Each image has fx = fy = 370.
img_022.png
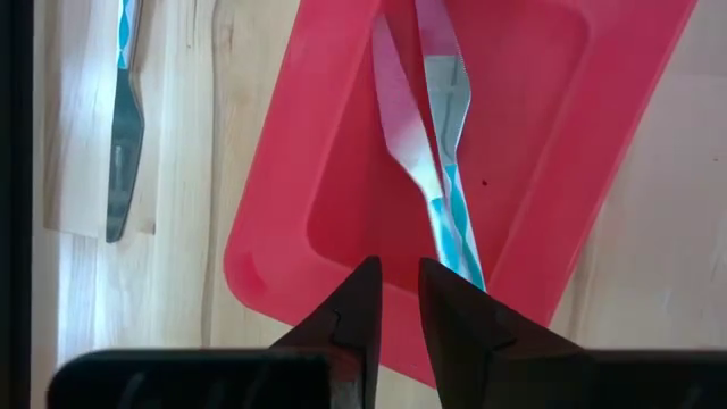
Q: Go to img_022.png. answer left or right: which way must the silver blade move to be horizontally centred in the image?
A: right
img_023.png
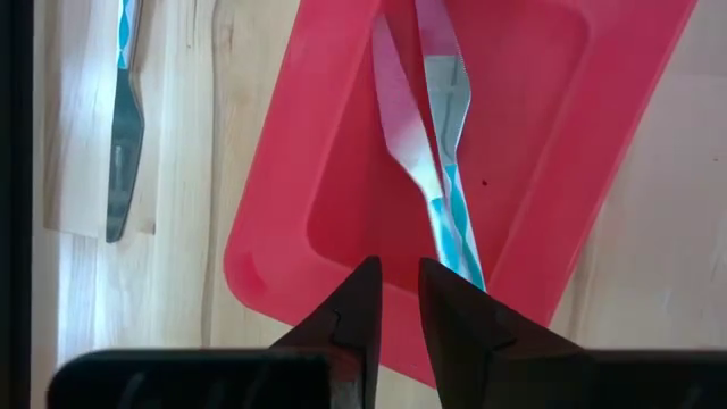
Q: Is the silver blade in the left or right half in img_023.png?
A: left
